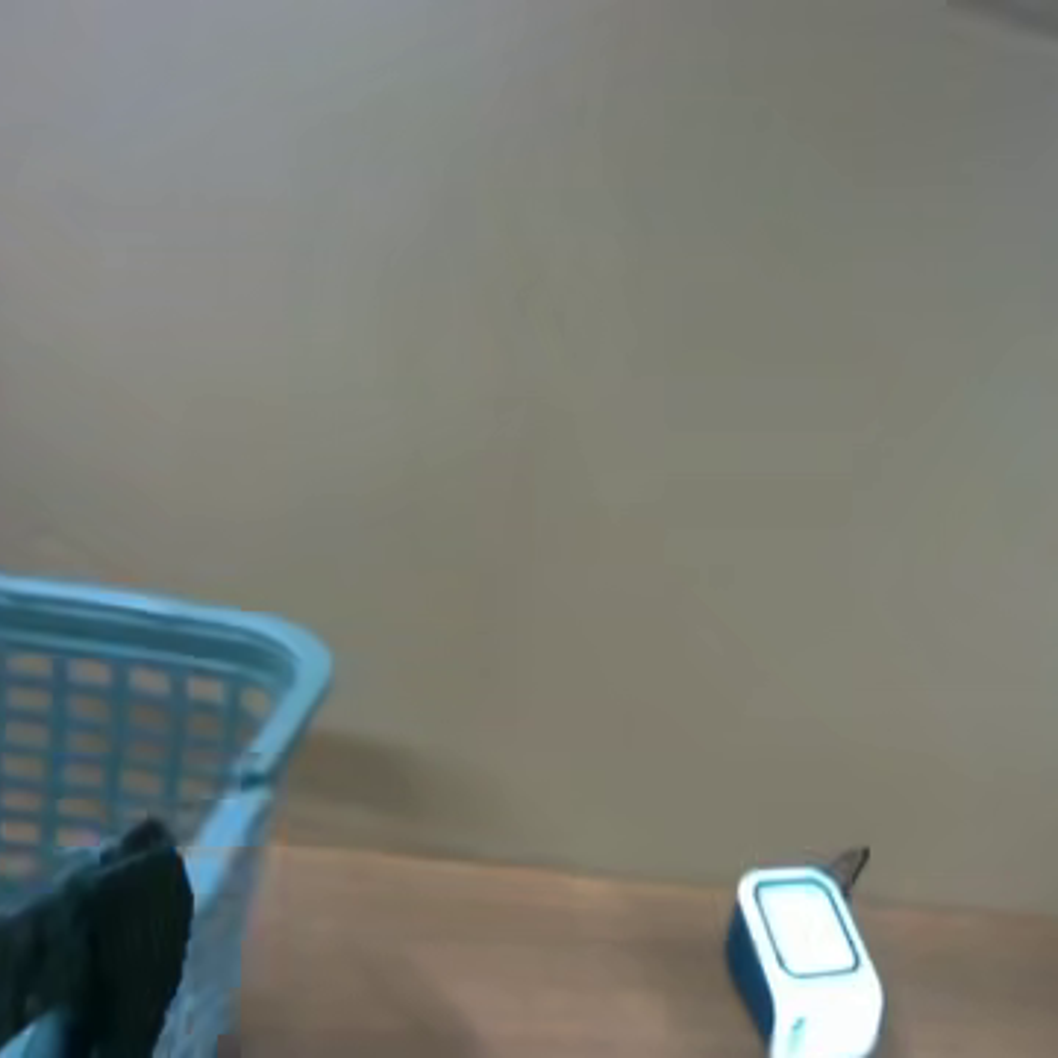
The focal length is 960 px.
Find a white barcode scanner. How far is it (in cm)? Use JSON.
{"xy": [803, 974], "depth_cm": 69.1}
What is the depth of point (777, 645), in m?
0.797
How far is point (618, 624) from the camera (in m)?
0.778
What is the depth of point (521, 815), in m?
0.829
